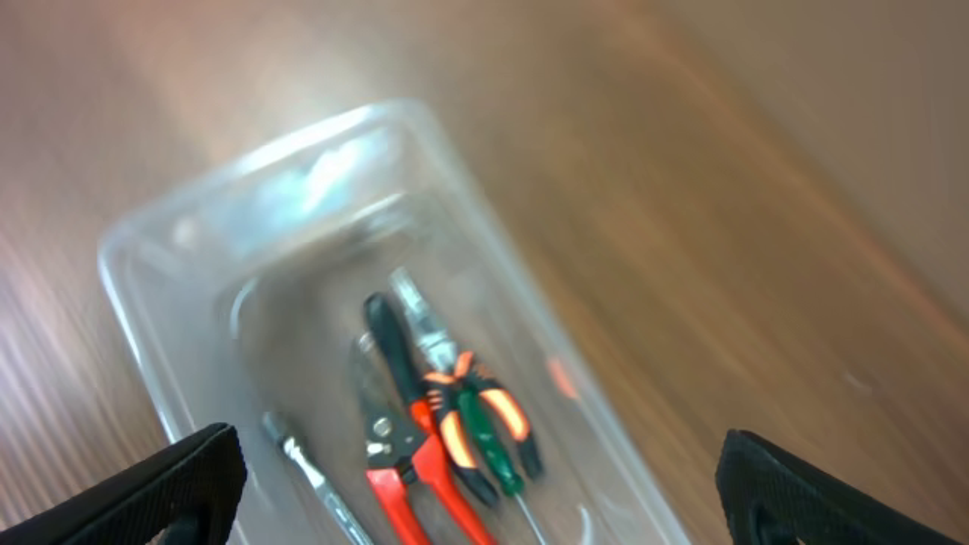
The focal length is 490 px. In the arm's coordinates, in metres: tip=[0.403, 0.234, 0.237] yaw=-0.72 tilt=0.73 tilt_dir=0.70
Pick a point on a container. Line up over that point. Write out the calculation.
Container: at (244, 265)
Where the gripper would land: (432, 428)
Error right in the picture ≈ -0.135 m
Error up in the picture ≈ 0.109 m
Picture right, in the arm's axes = (cos(yaw), sin(yaw)) = (cos(-0.72), sin(-0.72)) = (0.752, -0.659)
Picture up, in the arm's axes = (-sin(yaw), cos(yaw)) = (0.659, 0.752)
Move = error right × picture right + error up × picture up = -0.135 × (0.752, -0.659) + 0.109 × (0.659, 0.752) = (-0.030, 0.171) m
Goal = tip + move = (0.403, 0.234) + (-0.030, 0.171) = (0.373, 0.405) m
Distance to move = √((-0.030)² + 0.171²) = 0.174 m
Lined up before the move (within 0.02 m)? 0.174 ≥ 0.02, so no
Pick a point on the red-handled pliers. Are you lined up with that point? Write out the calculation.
Red-handled pliers: at (405, 451)
Where the gripper would land: (432, 428)
Error right in the picture ≈ -0.017 m
Error up in the picture ≈ -0.014 m
Picture right, in the arm's axes = (cos(yaw), sin(yaw)) = (cos(-0.72), sin(-0.72)) = (0.752, -0.659)
Picture up, in the arm's axes = (-sin(yaw), cos(yaw)) = (0.659, 0.752)
Move = error right × picture right + error up × picture up = -0.017 × (0.752, -0.659) + (-0.014) × (0.659, 0.752) = (-0.022, 0.001) m
Goal = tip + move = (0.403, 0.234) + (-0.022, 0.001) = (0.381, 0.235) m
Distance to move = √((-0.022)² + 0.001²) = 0.022 m
Lined up (within 0.02 m)? 0.022 ≥ 0.02, so no
